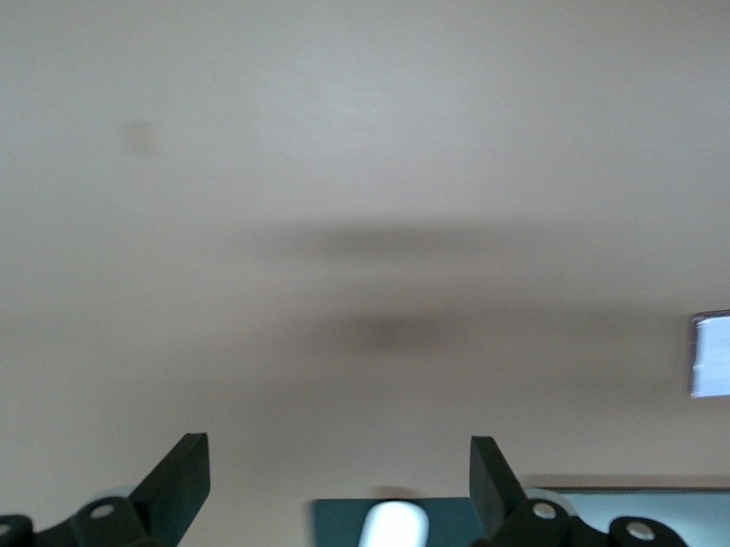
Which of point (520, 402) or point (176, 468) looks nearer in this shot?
point (176, 468)

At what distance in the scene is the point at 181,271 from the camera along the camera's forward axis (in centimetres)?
42.0

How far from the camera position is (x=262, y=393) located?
45.0cm

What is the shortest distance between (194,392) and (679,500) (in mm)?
525

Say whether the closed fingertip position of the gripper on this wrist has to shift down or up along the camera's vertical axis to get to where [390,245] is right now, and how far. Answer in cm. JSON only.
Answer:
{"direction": "up", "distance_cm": 9.3}

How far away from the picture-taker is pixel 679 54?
36.7cm

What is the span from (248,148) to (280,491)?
1.177 ft

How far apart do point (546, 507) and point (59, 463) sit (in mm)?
548

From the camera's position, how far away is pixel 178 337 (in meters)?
0.437

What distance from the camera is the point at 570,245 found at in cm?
40.9

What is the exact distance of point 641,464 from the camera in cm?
46.5

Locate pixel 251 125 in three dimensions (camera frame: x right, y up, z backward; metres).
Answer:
(-0.103, 0.134, -0.386)

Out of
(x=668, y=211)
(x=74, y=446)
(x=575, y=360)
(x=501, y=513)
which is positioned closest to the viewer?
(x=501, y=513)

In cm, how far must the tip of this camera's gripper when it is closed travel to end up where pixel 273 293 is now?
27.6

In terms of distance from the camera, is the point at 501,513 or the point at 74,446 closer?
the point at 501,513

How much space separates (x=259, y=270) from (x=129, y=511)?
0.321 metres

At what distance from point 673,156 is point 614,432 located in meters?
0.277

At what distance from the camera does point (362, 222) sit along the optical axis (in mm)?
406

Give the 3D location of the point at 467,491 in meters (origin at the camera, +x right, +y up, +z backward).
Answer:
(0.107, -0.231, -0.476)

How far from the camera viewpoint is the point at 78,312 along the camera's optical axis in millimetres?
431

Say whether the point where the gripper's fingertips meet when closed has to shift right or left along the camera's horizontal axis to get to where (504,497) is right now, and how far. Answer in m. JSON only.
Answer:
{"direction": "right", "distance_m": 0.045}

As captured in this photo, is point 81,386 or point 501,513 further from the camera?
point 81,386

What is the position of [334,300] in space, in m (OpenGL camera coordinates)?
(-0.032, -0.021, -0.425)

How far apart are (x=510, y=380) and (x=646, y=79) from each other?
11.65 inches

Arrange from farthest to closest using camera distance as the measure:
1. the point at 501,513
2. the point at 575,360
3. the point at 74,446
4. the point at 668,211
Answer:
the point at 74,446
the point at 575,360
the point at 668,211
the point at 501,513

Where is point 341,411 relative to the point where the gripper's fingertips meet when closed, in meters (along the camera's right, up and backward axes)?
(-0.017, -0.075, -0.290)

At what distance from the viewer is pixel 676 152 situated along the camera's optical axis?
38.6 cm
